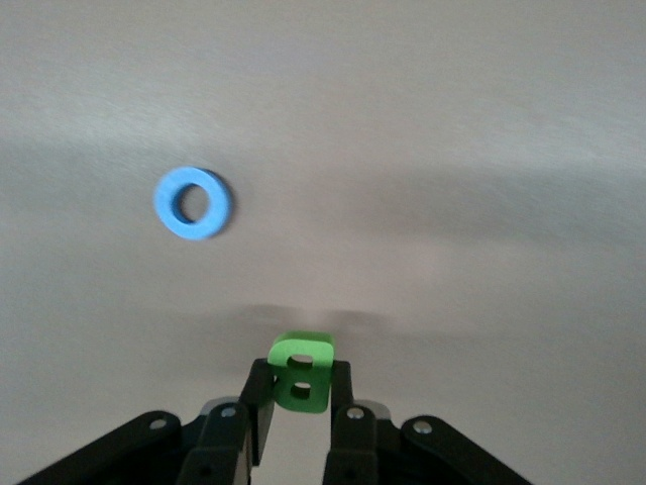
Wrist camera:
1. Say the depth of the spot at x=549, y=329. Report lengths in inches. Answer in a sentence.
The range from the camera to the spot at x=549, y=329 is 7.3 in.
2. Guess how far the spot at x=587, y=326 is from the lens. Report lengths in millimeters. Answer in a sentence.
Along the camera's viewing axis, the spot at x=587, y=326 is 183 mm out.
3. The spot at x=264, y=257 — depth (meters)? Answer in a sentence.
The spot at x=264, y=257 sits 0.186 m from the camera.
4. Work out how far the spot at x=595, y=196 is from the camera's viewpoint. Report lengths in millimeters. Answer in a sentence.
In camera coordinates, the spot at x=595, y=196 has a depth of 172 mm.
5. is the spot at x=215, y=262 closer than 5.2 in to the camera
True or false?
False.
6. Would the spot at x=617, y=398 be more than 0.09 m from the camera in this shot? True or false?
True.
